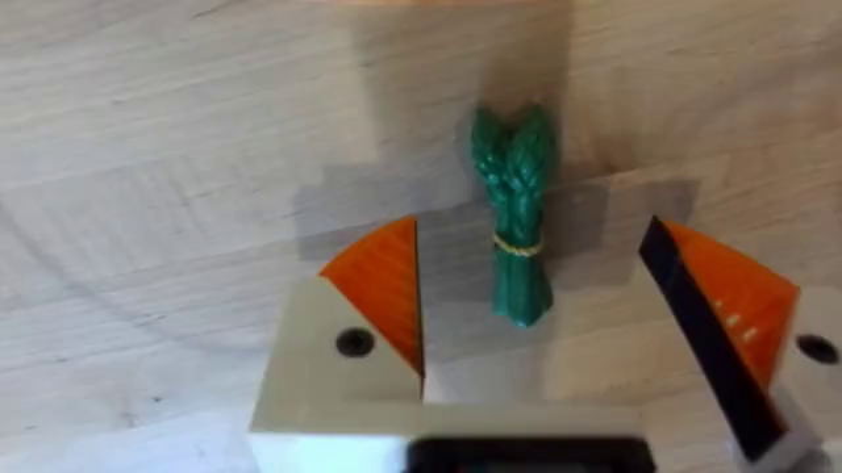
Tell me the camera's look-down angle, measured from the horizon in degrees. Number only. 67
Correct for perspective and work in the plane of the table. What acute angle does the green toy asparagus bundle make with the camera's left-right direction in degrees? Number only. 85
